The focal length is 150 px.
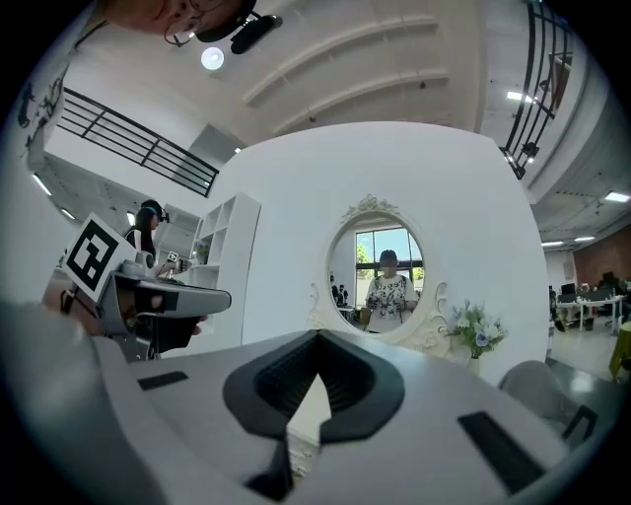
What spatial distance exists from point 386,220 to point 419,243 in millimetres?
192

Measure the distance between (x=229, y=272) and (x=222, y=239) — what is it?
38.7 centimetres

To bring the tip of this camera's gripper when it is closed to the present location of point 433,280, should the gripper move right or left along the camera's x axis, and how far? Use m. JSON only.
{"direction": "right", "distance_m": 0.478}

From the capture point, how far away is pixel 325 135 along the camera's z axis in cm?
106.9

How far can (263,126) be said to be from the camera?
3561mm

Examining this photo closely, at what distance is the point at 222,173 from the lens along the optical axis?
8.264 ft

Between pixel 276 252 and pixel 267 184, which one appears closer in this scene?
pixel 276 252

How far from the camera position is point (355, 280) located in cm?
71.8

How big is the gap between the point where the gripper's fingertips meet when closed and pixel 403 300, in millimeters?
628

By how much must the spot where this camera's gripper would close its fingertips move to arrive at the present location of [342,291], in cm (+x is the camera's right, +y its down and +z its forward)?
(13.6, 12.9, 62.5)

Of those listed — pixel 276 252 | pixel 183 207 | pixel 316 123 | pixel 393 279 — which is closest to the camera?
pixel 393 279

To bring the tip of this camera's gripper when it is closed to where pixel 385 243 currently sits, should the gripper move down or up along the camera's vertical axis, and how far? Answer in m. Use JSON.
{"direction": "up", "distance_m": 0.113}

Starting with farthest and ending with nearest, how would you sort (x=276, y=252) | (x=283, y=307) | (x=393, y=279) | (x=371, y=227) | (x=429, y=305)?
(x=276, y=252) > (x=283, y=307) > (x=371, y=227) > (x=393, y=279) > (x=429, y=305)

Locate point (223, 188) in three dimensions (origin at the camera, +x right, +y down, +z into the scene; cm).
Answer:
(-157.0, -111.7, 212.0)

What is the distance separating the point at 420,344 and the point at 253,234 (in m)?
1.353

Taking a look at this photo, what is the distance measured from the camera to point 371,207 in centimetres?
71.2

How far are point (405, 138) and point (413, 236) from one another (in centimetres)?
65.4

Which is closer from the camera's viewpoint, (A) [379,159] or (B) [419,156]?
(B) [419,156]

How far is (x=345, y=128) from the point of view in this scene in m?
0.971

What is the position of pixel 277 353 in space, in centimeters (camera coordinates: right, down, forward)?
(-2.0, 5.1, 6.7)

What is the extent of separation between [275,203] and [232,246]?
1.610 feet

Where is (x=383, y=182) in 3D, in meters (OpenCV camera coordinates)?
(0.356, -0.393, 0.717)

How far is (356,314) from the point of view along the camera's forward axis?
0.674 meters

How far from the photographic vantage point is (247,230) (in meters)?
1.194

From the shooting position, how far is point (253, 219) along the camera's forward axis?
1.249 meters

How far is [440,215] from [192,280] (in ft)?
7.462
